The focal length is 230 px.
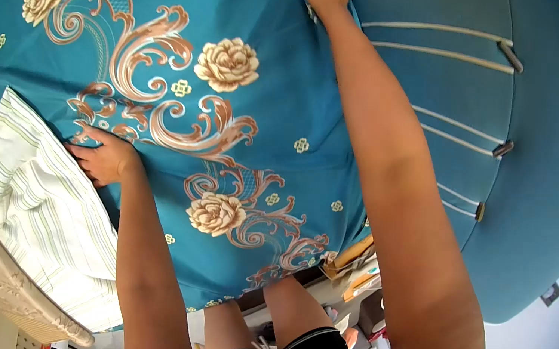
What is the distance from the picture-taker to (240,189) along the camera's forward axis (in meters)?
0.427

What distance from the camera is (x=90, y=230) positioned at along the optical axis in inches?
12.75

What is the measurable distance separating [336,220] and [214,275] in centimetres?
34.2

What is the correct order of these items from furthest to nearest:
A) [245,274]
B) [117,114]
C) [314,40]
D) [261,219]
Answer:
[245,274] → [261,219] → [314,40] → [117,114]

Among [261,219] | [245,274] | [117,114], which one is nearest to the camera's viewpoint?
[117,114]

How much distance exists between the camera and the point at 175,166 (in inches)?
15.17

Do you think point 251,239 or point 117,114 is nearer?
point 117,114

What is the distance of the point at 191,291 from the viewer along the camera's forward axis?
1.767ft

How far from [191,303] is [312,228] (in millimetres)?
418

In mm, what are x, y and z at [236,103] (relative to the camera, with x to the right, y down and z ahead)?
(-71, -119, 371)

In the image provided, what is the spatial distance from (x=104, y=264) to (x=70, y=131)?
0.851 ft

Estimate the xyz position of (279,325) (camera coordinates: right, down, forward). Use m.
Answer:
(0.010, 0.430, 0.550)

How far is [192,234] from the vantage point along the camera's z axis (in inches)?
18.14

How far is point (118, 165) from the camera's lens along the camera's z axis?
331 millimetres

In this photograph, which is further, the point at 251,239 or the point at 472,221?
the point at 251,239

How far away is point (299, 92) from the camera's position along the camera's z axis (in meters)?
0.392

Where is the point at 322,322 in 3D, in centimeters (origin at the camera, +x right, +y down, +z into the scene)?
(12.7, 41.0, 53.5)

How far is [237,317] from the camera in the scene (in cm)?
59.0

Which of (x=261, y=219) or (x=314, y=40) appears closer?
(x=314, y=40)

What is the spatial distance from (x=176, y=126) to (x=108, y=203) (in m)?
0.223

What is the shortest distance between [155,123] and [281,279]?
1.773 ft

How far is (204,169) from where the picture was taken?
400 mm

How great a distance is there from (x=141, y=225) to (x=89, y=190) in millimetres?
171
